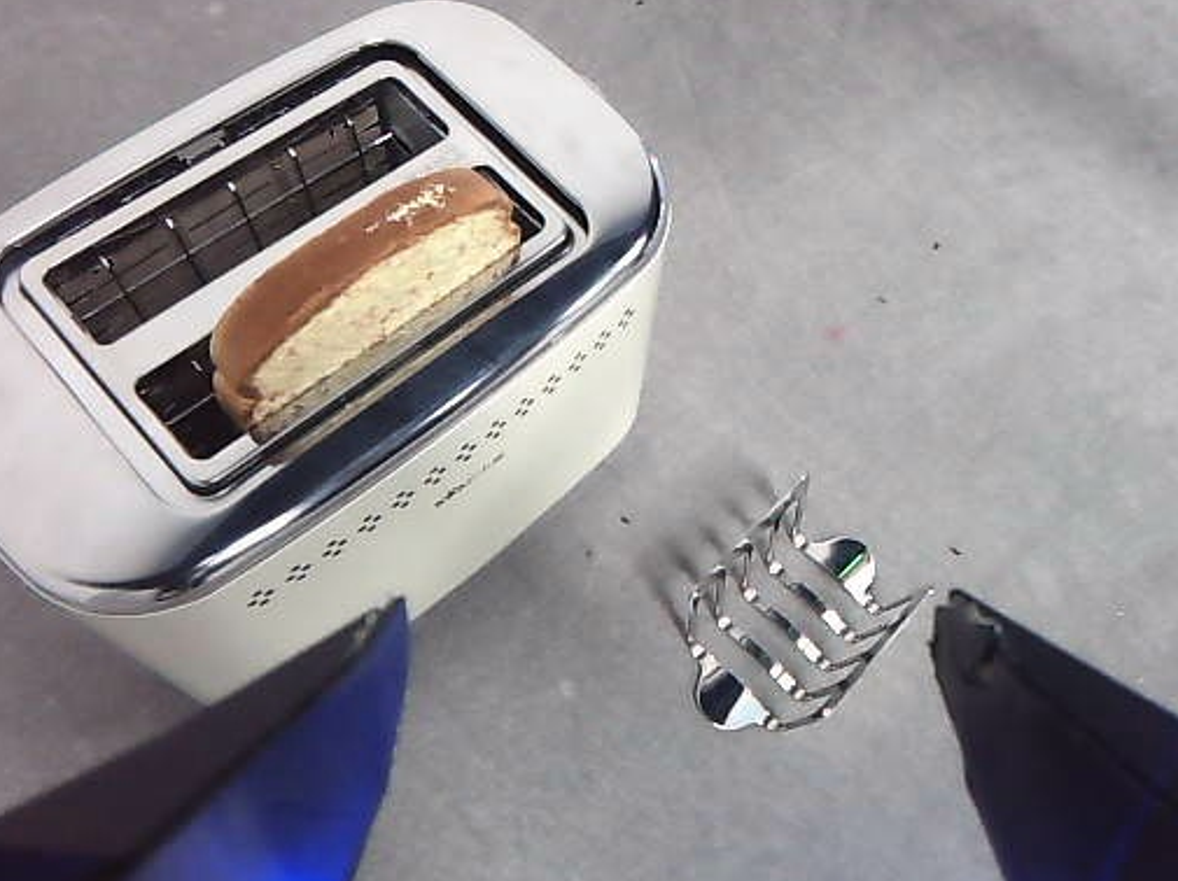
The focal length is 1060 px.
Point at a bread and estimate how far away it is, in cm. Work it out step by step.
Location: (365, 287)
Edges: (216, 388), (505, 195)
Apparent size = sqrt((505 - 216)^2 + (388 - 195)^2) = 348 px
Real size ≈ 10.5 cm
Depth = focal length * real size / apparent size = 1060 * 10.5 / 348 = 32.0 cm
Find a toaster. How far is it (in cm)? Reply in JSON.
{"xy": [208, 548], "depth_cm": 31.6}
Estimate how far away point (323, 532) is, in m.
0.338
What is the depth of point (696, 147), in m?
0.630
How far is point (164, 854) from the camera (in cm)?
5.6
